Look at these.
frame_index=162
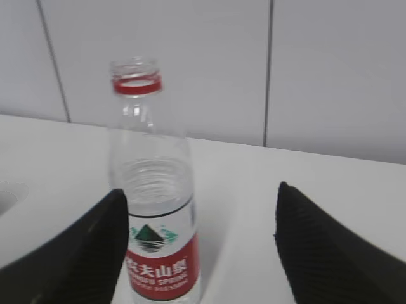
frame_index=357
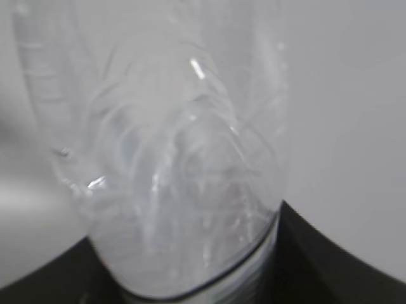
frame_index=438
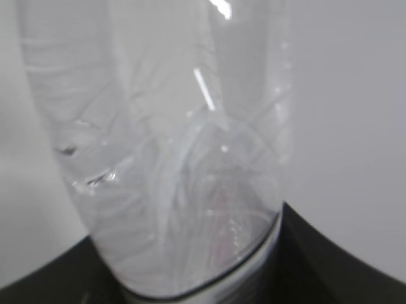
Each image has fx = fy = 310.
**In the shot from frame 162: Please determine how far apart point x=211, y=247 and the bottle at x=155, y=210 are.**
16.1 cm.

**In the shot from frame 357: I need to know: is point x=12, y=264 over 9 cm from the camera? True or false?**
True.

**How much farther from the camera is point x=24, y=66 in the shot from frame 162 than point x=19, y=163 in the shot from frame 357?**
44.9 cm.

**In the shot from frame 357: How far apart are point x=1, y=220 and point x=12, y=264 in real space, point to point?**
2.4 cm.

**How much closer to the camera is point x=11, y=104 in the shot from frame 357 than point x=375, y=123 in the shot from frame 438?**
15.3 cm.

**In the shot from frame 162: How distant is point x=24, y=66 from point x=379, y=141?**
68.0 cm.

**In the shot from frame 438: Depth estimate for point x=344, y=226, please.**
33.1 cm.

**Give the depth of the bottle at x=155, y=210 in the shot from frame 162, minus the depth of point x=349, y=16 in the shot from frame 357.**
-10.5 cm.

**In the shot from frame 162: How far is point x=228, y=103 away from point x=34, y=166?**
34.0 cm.

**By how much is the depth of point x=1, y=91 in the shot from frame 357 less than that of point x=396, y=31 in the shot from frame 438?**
16.9 cm.

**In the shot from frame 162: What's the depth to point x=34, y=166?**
51.7 cm.

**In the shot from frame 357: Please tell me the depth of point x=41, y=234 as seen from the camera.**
19.1 cm.

